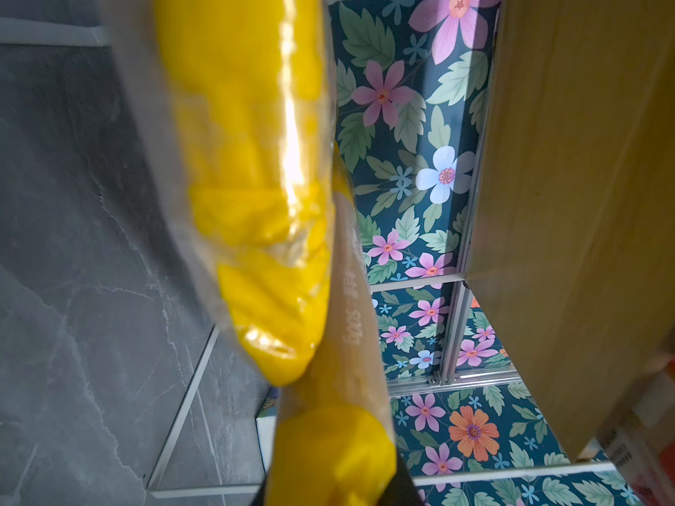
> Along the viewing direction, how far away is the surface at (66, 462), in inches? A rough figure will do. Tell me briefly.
The estimated depth of the surface at (66, 462) from the camera is 7 in.
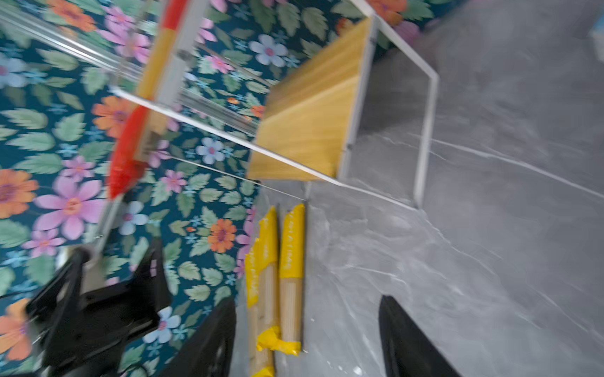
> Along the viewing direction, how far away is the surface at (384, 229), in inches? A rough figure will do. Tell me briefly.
The estimated depth of the surface at (384, 229) from the camera is 15 in.
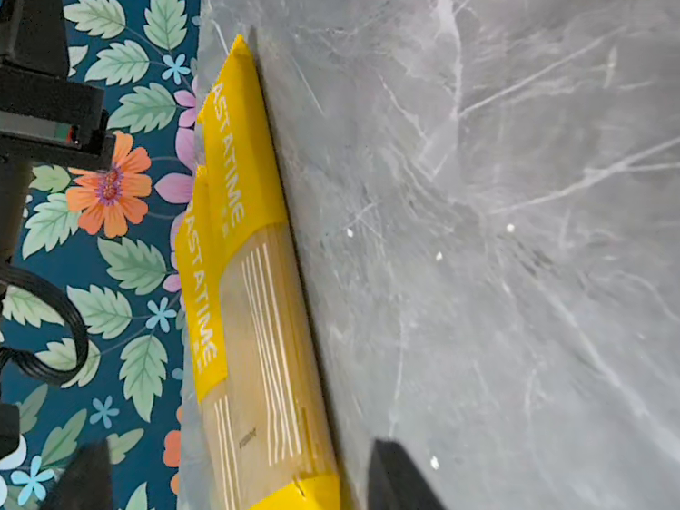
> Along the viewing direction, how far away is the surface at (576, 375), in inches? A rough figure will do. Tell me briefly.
The estimated depth of the surface at (576, 375) from the camera is 8 in.
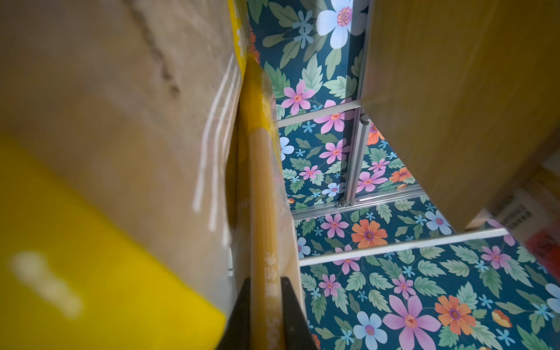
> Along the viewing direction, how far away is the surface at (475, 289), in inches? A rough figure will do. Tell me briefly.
The estimated depth of the surface at (475, 289) from the camera is 22 in.
